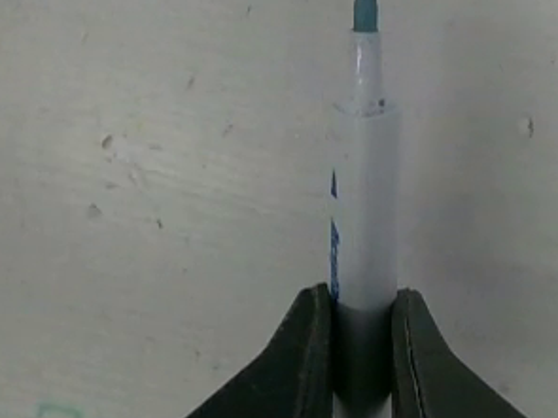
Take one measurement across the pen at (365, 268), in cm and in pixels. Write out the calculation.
Physical size ~ 1.3 cm
Endpoints: (330, 267), (397, 269)
Apparent size = sqrt((397 - 330)**2 + (269 - 267)**2) = 67 px
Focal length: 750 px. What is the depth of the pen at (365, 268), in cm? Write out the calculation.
Depth = focal length * physical size / apparent size = 750 * 1.3 / 67 = 14.6 cm
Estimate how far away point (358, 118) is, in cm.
13.0
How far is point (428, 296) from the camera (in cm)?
18.0
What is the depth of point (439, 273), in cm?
17.8
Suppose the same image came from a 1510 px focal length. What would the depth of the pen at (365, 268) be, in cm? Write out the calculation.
Depth = focal length * physical size / apparent size = 1510 * 1.3 / 67 = 29.3 cm
